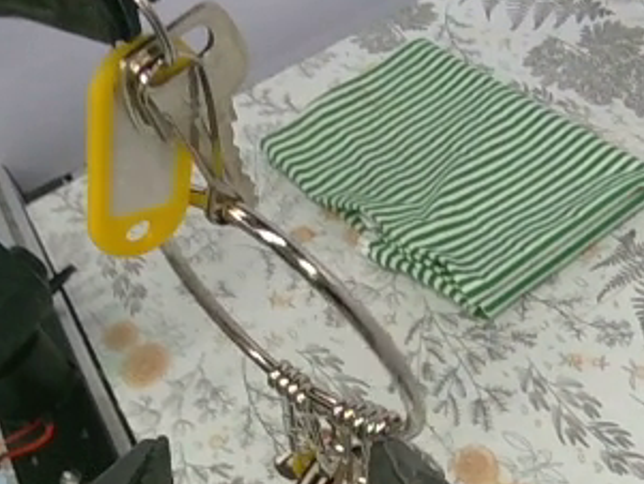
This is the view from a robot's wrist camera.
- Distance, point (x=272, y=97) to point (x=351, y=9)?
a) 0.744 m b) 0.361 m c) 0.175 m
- c) 0.175 m
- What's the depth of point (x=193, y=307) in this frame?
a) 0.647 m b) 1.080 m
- a) 0.647 m
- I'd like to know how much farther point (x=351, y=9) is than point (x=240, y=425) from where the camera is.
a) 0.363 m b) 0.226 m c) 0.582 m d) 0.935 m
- a) 0.363 m
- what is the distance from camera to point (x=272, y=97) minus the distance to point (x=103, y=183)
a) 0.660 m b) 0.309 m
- a) 0.660 m
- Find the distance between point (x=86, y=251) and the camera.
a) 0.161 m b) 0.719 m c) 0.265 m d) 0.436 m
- b) 0.719 m
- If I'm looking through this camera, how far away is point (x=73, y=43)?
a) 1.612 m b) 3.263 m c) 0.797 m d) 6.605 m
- c) 0.797 m
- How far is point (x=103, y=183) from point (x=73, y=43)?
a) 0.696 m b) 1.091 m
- a) 0.696 m
